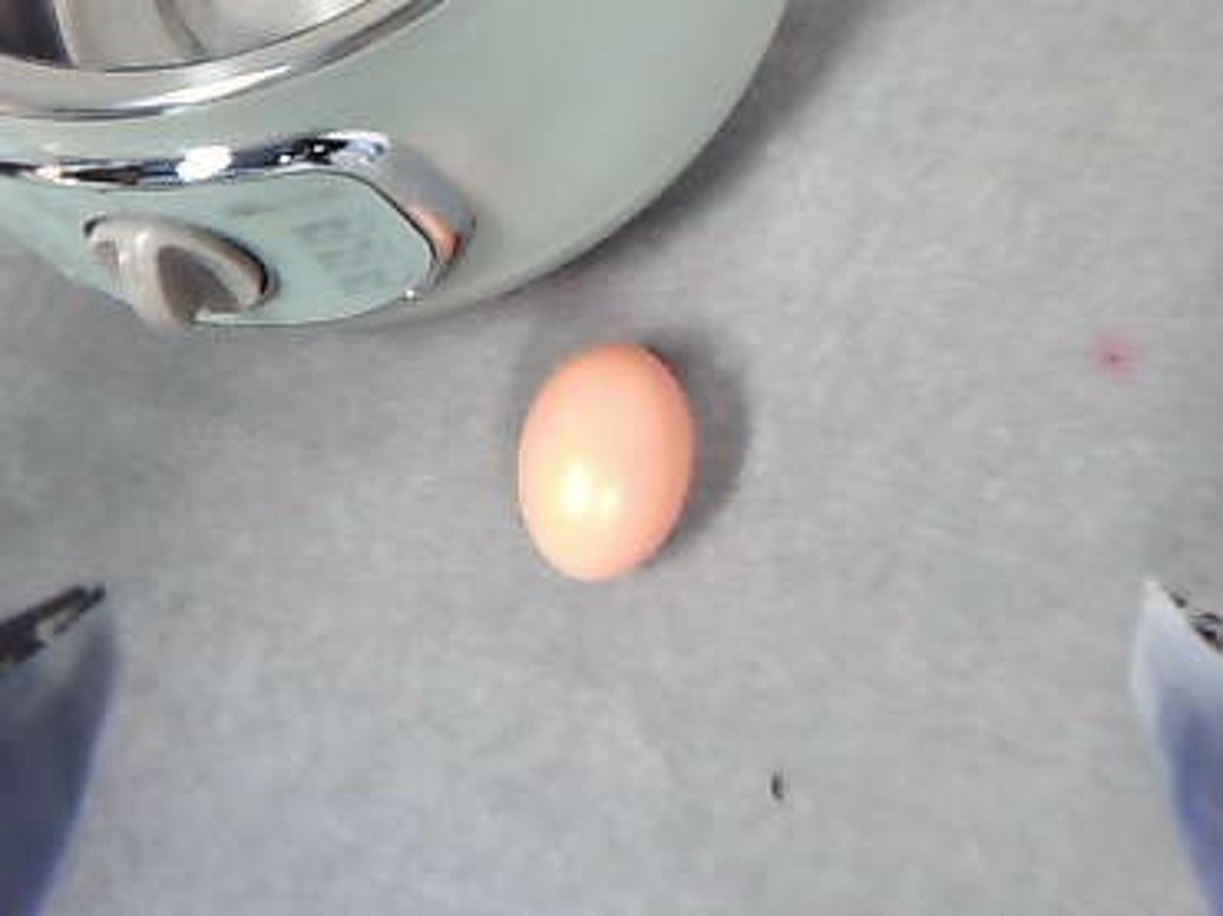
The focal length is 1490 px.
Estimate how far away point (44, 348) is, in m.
0.442
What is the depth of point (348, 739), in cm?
38.0
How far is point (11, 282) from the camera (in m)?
0.452
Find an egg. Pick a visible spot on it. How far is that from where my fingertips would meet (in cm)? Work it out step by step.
Where the fingertips would meet: pixel (659, 627), depth ≈ 13.4 cm
Egg: pixel (606, 461), depth ≈ 35.1 cm
Forward = object depth − fingertip depth = 35.1 − 13.4 = 21.7 cm
Right of the fingertips ≈ -1.3 cm
Down from the fingertips ≈ 0.3 cm
Total distance = √(forward² + right² + down²) = √(21.7² + (-1.3)² + 0.3²) = 21.7 cm
